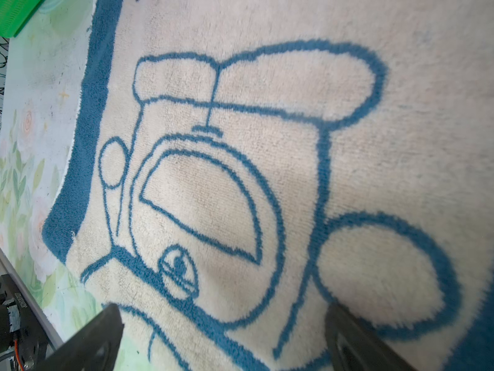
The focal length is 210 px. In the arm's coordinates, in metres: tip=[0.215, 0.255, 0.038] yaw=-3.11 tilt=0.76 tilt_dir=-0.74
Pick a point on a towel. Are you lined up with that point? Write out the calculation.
Towel: at (295, 169)
Where the gripper would land if it went straight down: (246, 294)
Offset right in the picture ≈ 0.028 m
Offset up in the picture ≈ 0.062 m
Picture right, in the arm's axes = (cos(yaw), sin(yaw)) = (cos(-3.11), sin(-3.11)) = (-1.000, -0.032)
Picture up, in the arm's axes = (-sin(yaw), cos(yaw)) = (0.032, -1.000)
Move = offset right × picture right + offset up × picture up = 0.028 × (-1.000, -0.032) + 0.062 × (0.032, -1.000) = (-0.026, -0.063) m
Goal = tip + move = (0.215, 0.255) + (-0.026, -0.063) = (0.189, 0.192) m
Length of the move = √((-0.026)² + (-0.063)²) = 0.068 m
Lined up (within 0.02 m)? 0.068 ≥ 0.02, so no
